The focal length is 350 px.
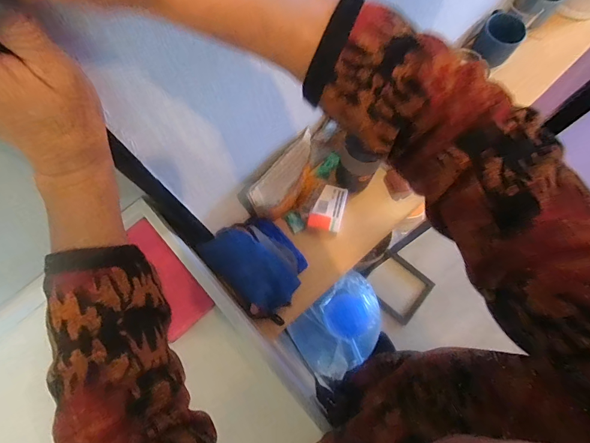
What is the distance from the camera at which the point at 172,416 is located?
0.820ft

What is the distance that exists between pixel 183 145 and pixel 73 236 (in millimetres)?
150

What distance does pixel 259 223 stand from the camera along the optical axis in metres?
0.623

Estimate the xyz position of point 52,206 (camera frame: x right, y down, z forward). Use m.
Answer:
(-0.161, -0.010, 0.228)

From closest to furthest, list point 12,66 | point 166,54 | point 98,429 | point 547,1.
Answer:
point 12,66 → point 98,429 → point 166,54 → point 547,1

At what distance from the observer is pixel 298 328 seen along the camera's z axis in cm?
83.5

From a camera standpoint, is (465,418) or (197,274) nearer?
(465,418)

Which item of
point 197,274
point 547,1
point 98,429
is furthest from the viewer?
point 547,1

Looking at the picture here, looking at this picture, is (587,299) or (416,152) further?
(416,152)

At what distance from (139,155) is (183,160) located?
0.200 ft

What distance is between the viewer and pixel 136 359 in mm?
237

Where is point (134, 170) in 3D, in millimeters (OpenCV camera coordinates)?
(-149, -48, 319)

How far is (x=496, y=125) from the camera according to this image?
8.27 inches

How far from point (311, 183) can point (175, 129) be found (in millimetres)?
367

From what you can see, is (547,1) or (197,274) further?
(547,1)

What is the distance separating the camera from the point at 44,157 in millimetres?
206

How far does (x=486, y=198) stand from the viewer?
20.9cm

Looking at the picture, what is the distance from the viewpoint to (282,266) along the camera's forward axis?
1.871 ft

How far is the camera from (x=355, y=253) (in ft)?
2.037

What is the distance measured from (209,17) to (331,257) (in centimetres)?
49.3

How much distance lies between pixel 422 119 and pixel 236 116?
0.221m

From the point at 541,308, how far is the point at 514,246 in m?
0.037

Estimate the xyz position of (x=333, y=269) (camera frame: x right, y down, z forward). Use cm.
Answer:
(6.7, 8.5, 61.4)
